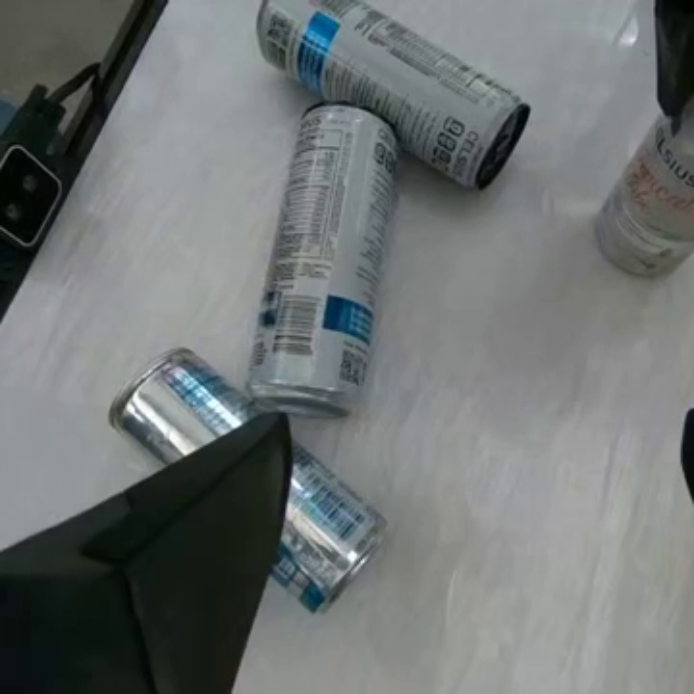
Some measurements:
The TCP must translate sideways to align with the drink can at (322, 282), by 6.0 centimetres left.
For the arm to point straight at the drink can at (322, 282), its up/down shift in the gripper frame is 2.1 centimetres down.
